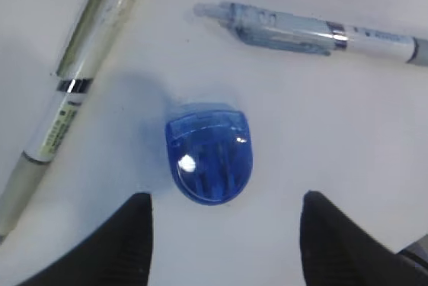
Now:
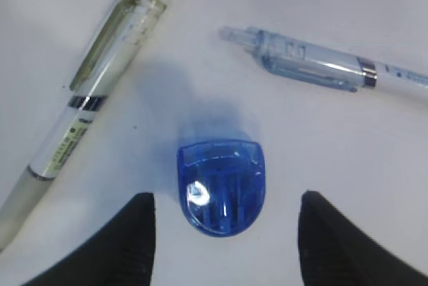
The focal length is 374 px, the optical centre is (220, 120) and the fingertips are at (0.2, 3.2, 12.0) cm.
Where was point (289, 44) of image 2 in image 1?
[260, 14]
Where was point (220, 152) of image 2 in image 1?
[206, 122]
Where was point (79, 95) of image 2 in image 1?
[66, 79]
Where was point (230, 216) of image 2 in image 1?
[221, 184]
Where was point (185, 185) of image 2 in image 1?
[175, 157]
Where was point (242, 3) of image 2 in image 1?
out of view
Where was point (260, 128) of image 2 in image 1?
[241, 99]
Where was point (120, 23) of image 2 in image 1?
[98, 6]
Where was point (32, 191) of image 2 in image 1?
[30, 176]
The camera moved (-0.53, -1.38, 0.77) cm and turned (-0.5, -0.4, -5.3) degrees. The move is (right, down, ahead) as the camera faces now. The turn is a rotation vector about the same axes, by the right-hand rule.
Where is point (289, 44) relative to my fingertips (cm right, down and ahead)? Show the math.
In image 1: (260, 14)
Lens distortion: small
Corrected for the turn = (260, 14) rotated by (0.5, 0.4, 5.3) degrees = (273, 15)
Disparity in y = 15 - 44 = -29 px
Pixels from centre = 15 - 120 = -105 px
Depth = (focal length × move down - pixels from centre × move ahead) / disparity = (374 × (-1.38) - (-105) × 0.77) / (-29) = (-516.12 - (-80.85)) / (-29) = -435.27 / (-29) = 15.0 cm
Right of the camera = (x - centre x) × depth / focal length = (289 - 220) × 15.0 / 374 = 2.8 cm
Down from the camera = (y - centre y) × depth / focal length = (44 - 120) × 15.0 / 374 = -3.0 cm
Offset = (right, down, depth) - fingertips = (2.8, -3.0, 15.0) - (0.2, 3.2, 12.0) = (2.6, -6.2, 3.0) cm
Would closing now pinch that exact spot? no
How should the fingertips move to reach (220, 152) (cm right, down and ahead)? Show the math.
In image 1: (206, 122)
Lens distortion: small
Corrected for the turn = (206, 122) rotated by (0.5, 0.4, 5.3) degrees = (209, 118)
Disparity in y = 118 - 152 = -34 px
Pixels from centre = 118 - 120 = -2 px
Depth = (focal length × move down - pixels from centre × move ahead) / disparity = (374 × (-1.38) - (-2) × 0.77) / (-34) = (-516.12 - (-1.54)) / (-34) = -514.58 / (-34) = 15.1 cm
Right of the camera = (x - centre x) × depth / focal length = (220 - 220) × 15.1 / 374 = 0.0 cm
Down from the camera = (y - centre y) × depth / focal length = (152 - 120) × 15.1 / 374 = 1.3 cm
Offset = (right, down, depth) - fingertips = (0.0, 1.3, 15.1) - (0.2, 3.2, 12.0) = (-0.2, -1.9, 3.1) cm
Would closing now pinch that exact spot? no
